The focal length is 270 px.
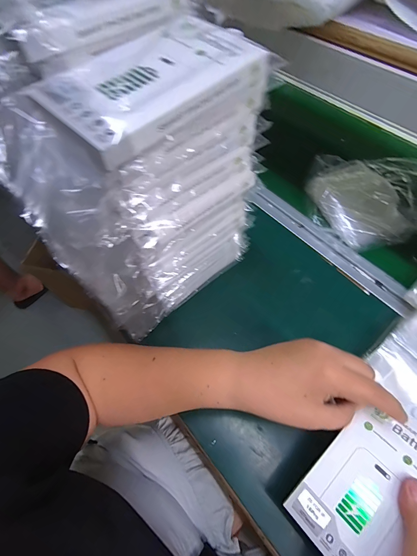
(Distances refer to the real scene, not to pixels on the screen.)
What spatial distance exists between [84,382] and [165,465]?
21.3 centimetres

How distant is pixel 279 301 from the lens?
49.6 centimetres

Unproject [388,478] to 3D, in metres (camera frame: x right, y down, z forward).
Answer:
(0.148, 0.165, 0.218)

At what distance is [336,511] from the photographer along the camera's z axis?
214mm

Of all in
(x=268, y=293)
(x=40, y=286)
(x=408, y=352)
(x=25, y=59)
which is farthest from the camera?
(x=40, y=286)

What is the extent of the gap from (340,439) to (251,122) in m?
0.284

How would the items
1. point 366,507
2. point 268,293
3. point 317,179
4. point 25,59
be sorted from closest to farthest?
point 25,59, point 366,507, point 317,179, point 268,293

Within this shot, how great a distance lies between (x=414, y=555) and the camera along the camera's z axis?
0.587ft

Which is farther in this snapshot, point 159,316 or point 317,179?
point 317,179

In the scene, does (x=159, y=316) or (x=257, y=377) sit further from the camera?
(x=159, y=316)

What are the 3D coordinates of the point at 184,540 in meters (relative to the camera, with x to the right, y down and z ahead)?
(-0.027, 0.298, 0.301)

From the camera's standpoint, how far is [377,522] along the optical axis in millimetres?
206

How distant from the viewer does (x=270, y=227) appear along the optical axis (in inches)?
19.20

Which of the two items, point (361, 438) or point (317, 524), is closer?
point (317, 524)

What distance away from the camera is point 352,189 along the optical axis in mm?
427

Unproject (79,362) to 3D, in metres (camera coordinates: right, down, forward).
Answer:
(-0.131, 0.085, 0.269)

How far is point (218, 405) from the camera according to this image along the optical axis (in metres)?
0.231

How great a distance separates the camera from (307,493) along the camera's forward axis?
22.3 centimetres

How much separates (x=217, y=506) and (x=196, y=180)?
0.419 meters

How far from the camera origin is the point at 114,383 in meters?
0.257

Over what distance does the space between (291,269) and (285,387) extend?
0.310m

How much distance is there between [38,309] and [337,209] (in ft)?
4.210

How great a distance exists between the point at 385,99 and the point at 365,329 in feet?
1.526
